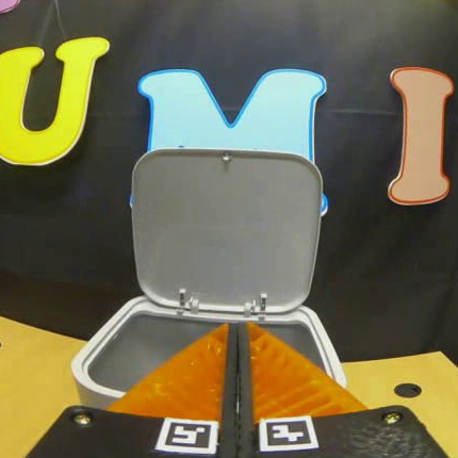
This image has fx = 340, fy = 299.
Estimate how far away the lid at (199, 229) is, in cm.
35.6
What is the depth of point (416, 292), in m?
0.601
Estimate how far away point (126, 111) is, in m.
0.593
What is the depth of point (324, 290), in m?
0.603
